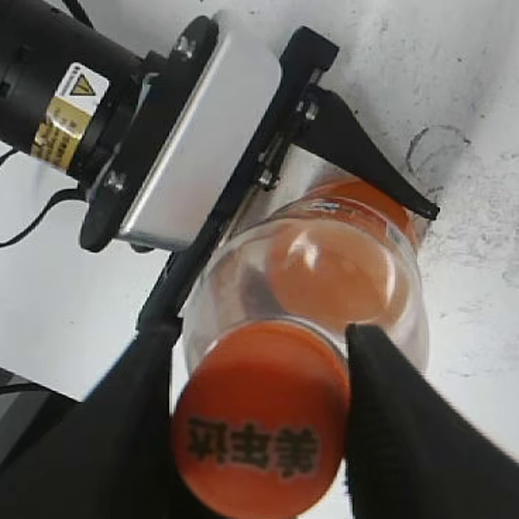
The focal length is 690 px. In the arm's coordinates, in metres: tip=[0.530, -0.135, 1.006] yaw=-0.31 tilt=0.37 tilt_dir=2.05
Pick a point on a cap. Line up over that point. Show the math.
Cap: pixel (260, 415)
Spot straight below the gripper: (261, 384)
Offset right in the image: about 0.003 m
Offset up in the image: about 0.000 m
Image right, in the arm's axes = (cos(yaw), sin(yaw)) = (cos(-0.31), sin(-0.31)) = (0.952, -0.305)
Image up, in the arm's axes = (-sin(yaw), cos(yaw)) = (0.305, 0.952)
Move = offset right * image right + offset up * image up = 0.003 * (0.952, -0.305) + 0.000 * (0.305, 0.952) = (0.003, -0.001) m
Goal = tip + move = (0.530, -0.135) + (0.003, -0.001) = (0.533, -0.136) m
Distance to move = sqrt(0.003^2 + (-0.001)^2) = 0.003 m
Lined up before moving (within 0.02 m)? 0.003 < 0.02, so yes
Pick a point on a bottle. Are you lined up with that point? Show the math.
Bottle: pixel (326, 265)
Spot straight below the gripper: (261, 384)
Offset right in the image: about 0.005 m
Offset up in the image: about 0.013 m
Image right, in the arm's axes = (cos(yaw), sin(yaw)) = (cos(-0.31), sin(-0.31)) = (0.952, -0.305)
Image up, in the arm's axes = (-sin(yaw), cos(yaw)) = (0.305, 0.952)
Move = offset right * image right + offset up * image up = 0.005 * (0.952, -0.305) + 0.013 * (0.305, 0.952) = (0.009, 0.011) m
Goal = tip + move = (0.530, -0.135) + (0.009, 0.011) = (0.539, -0.124) m
Distance to move = sqrt(0.009^2 + 0.011^2) = 0.014 m
Lined up (within 0.02 m)? 0.014 < 0.02, so yes
